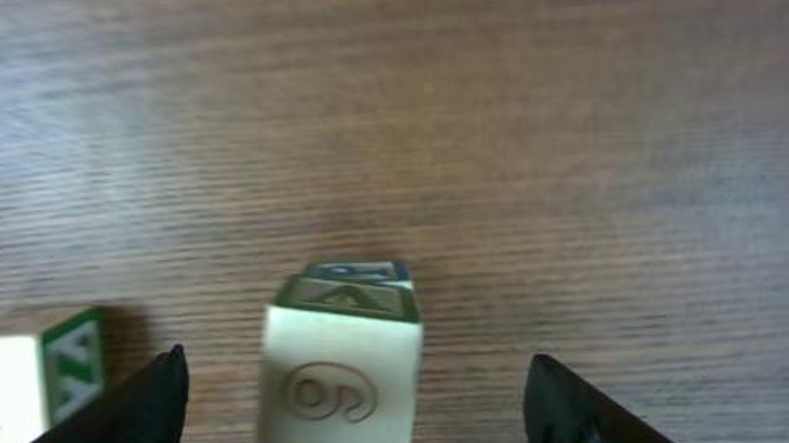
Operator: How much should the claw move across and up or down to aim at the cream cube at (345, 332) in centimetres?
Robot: left: 0.2 centimetres; up: 0.8 centimetres
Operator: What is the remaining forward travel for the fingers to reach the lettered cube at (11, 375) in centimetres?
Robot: 2.6 centimetres
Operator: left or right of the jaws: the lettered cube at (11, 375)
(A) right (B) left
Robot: (B)
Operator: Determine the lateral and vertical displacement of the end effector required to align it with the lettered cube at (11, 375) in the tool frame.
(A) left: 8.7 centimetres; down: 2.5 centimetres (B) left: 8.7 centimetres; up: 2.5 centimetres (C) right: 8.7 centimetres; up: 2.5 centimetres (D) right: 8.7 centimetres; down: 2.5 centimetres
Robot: (A)
